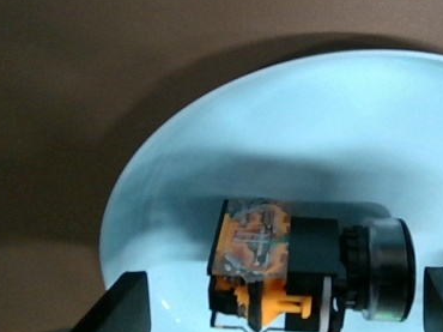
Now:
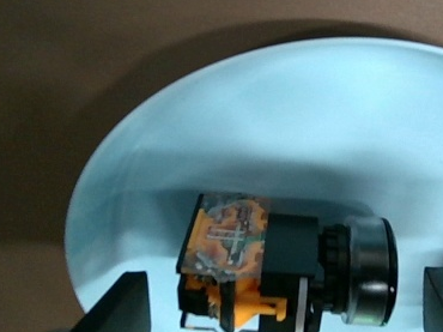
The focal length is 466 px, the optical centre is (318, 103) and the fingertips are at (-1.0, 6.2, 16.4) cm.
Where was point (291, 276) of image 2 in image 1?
[315, 275]
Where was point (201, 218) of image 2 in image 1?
[227, 222]
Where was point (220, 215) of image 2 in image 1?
[245, 219]
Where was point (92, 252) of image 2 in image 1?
[127, 256]
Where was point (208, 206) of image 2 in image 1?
[233, 211]
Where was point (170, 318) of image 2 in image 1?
[200, 317]
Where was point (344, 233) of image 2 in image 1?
[363, 233]
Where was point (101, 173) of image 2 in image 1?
[132, 182]
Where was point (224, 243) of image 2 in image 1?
[250, 246]
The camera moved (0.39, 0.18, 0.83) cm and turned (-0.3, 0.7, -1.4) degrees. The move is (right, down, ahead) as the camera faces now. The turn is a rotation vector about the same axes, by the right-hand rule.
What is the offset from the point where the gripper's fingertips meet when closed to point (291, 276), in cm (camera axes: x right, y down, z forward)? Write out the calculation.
In image 1: (315, 275)
Lens distortion: small
Without the rotation = (315, 275) rotated by (0.3, -0.7, 1.4) degrees = (305, 272)
Shift in x = 305 - 291 = 14 px
Pixels from centre = 305 - 318 = -13 px
Depth = (focal length * move right - pixels from centre * move ahead) / shift = (466 * 0.39 - (-13) * 0.83) / 14 = (181.74 - (-10.79)) / 14 = 192.53 / 14 = 13.8 cm
Right of the camera = (x - centre x) * depth / focal length = (291 - 318) * 13.8 / 466 = -0.8 cm
Down from the camera = (y - centre y) * depth / focal length = (276 - 103) * 13.8 / 466 = 5.1 cm
Offset = (right, down, depth) - fingertips = (-0.8, 5.1, 13.8) - (-1.0, 6.2, 16.4) = (0.2, -1.1, -2.6) cm
Between the fingers? maybe
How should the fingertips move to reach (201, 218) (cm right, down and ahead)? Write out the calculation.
In image 1: (227, 222)
Lens distortion: small
Without the rotation = (227, 222) rotated by (0.3, -0.7, 1.4) degrees = (218, 217)
Shift in x = 218 - 201 = 17 px
Pixels from centre = 218 - 318 = -100 px
Depth = (focal length * move right - pixels from centre * move ahead) / shift = (466 * 0.39 - (-100) * 0.83) / 17 = (181.74 - (-83)) / 17 = 264.74 / 17 = 15.6 cm
Right of the camera = (x - centre x) * depth / focal length = (201 - 318) * 15.6 / 466 = -3.9 cm
Down from the camera = (y - centre y) * depth / focal length = (218 - 103) * 15.6 / 466 = 3.8 cm
Offset = (right, down, depth) - fingertips = (-3.9, 3.8, 15.6) - (-1.0, 6.2, 16.4) = (-2.9, -2.4, -0.8) cm
Between the fingers? no
